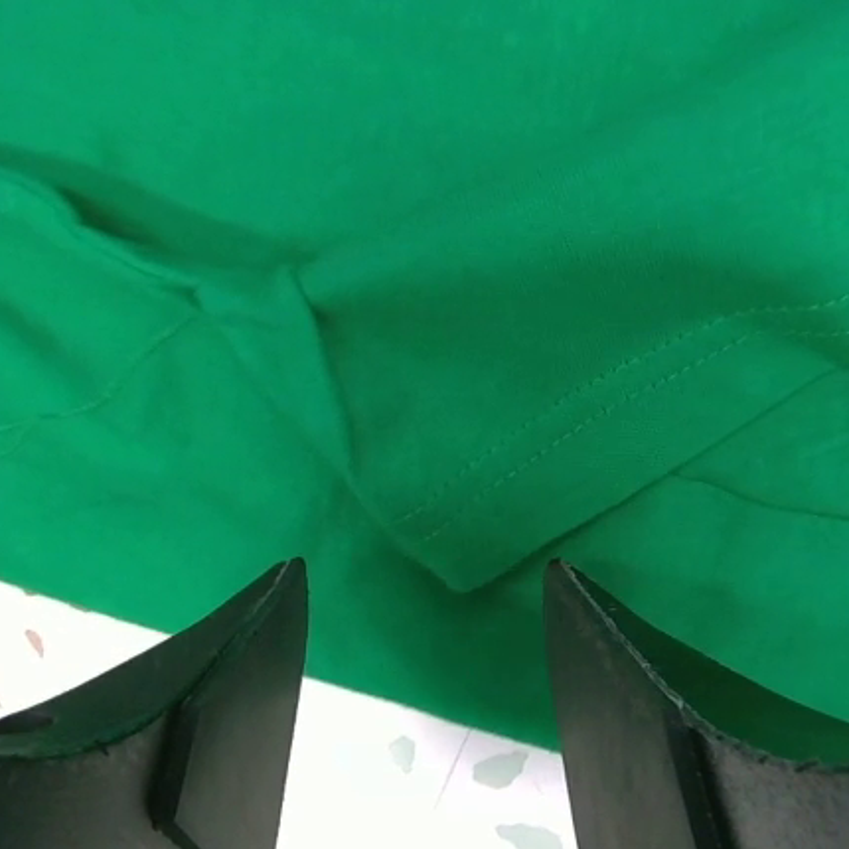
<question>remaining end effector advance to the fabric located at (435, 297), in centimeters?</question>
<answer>4.5</answer>
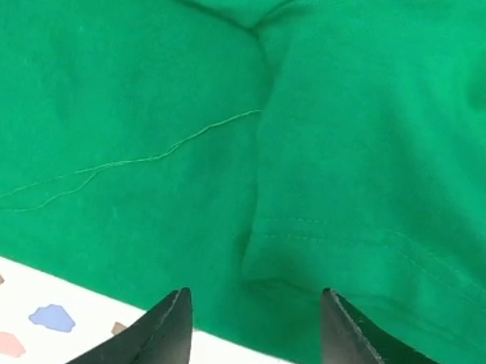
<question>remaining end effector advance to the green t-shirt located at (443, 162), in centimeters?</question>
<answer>3.7</answer>
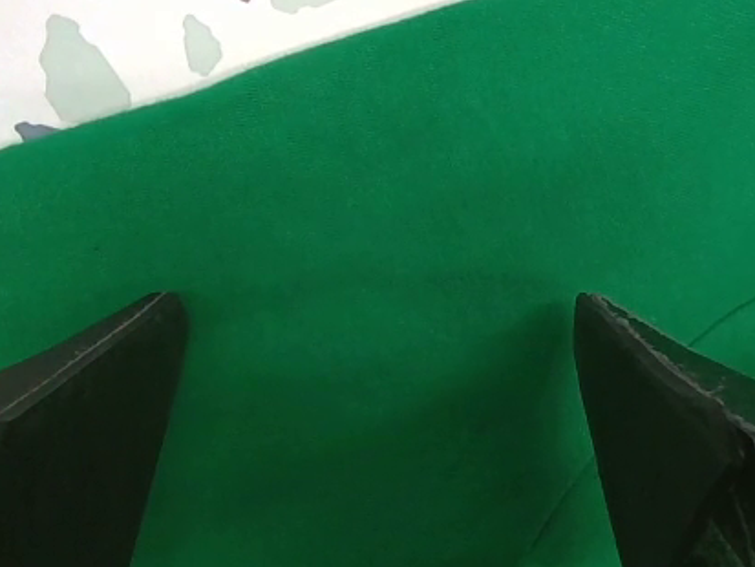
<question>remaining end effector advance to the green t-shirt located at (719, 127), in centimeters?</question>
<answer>5.2</answer>
